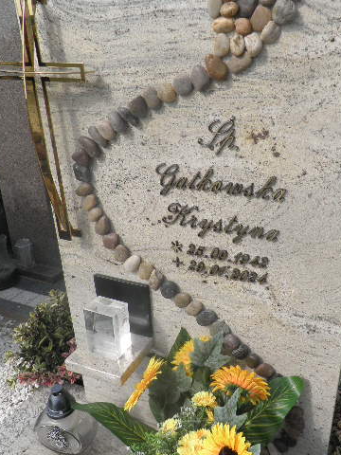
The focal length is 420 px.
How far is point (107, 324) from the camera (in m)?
0.956
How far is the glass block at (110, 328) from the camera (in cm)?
98.5
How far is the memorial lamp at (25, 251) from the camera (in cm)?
196.5
